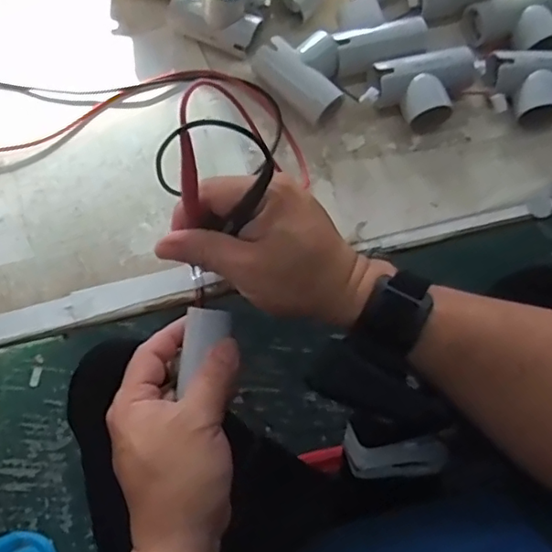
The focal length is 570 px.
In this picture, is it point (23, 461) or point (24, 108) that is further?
point (23, 461)

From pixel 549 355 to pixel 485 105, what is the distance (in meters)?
0.220

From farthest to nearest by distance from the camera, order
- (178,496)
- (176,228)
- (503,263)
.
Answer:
(503,263), (176,228), (178,496)

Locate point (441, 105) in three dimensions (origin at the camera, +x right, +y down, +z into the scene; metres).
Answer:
(0.124, -0.129, 0.434)

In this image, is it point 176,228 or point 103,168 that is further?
point 103,168

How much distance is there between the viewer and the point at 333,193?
17.33 inches

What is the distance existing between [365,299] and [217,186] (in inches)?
4.48

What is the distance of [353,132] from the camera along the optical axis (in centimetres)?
46.2

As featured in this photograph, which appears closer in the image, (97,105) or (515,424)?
(515,424)

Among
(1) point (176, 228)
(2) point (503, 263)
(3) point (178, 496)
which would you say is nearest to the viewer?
(3) point (178, 496)

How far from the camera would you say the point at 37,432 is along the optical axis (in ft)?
3.575

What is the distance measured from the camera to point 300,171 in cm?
44.5

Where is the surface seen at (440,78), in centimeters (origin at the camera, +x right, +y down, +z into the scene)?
(12.6, -15.3, 44.3)

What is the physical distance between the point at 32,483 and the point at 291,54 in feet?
3.161

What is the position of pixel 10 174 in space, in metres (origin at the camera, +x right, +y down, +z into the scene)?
(-0.212, -0.081, 0.437)

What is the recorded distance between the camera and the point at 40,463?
1078mm

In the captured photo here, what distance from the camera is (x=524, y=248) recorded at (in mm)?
1160

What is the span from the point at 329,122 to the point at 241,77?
82 millimetres

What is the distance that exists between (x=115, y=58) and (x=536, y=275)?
1.726 feet

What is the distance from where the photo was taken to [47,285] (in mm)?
413

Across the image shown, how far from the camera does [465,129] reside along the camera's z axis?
46.1 centimetres

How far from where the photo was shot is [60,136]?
0.450m

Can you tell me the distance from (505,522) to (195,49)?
40.6 cm
